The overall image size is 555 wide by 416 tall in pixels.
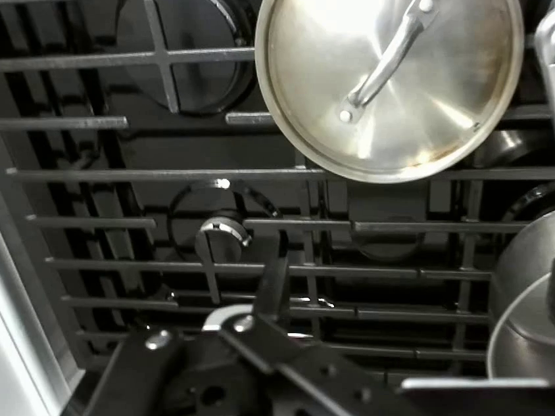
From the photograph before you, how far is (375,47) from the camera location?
0.354 meters

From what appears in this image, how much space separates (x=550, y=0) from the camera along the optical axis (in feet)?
1.114

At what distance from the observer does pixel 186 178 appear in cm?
44.6

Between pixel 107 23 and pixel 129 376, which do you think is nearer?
pixel 129 376

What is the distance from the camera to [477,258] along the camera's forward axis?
426mm

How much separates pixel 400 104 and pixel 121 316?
1.285 feet

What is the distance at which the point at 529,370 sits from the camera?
0.379m

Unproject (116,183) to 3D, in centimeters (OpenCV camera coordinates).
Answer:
(-15.5, -2.3, 49.0)

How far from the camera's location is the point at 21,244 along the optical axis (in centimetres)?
53.0

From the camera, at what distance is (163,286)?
1.749 feet

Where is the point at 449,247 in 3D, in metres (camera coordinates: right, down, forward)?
(0.158, 0.036, 0.428)

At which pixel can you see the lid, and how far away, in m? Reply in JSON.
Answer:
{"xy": [432, 102], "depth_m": 0.361}

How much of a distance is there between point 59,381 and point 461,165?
54.6 cm

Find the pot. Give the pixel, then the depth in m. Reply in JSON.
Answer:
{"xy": [536, 254], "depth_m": 0.324}

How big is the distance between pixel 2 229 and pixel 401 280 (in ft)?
1.356

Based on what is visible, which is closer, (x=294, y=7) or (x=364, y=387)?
(x=364, y=387)

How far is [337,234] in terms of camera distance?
0.450 metres

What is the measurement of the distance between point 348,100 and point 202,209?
0.190 meters

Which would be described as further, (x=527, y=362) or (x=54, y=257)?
(x=54, y=257)
